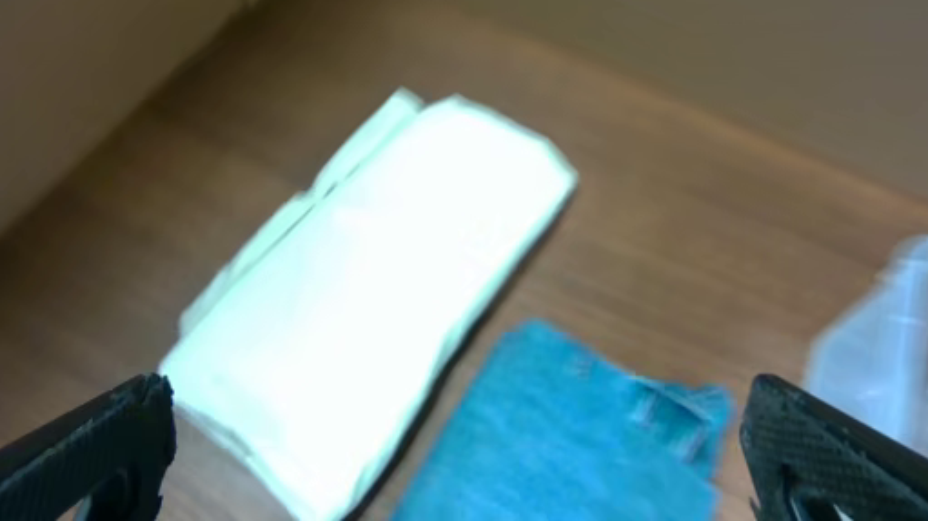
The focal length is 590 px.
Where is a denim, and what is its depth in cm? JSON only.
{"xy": [576, 440], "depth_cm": 38.4}
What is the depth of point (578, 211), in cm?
53.0
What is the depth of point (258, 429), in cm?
38.3
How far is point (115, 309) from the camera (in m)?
0.466
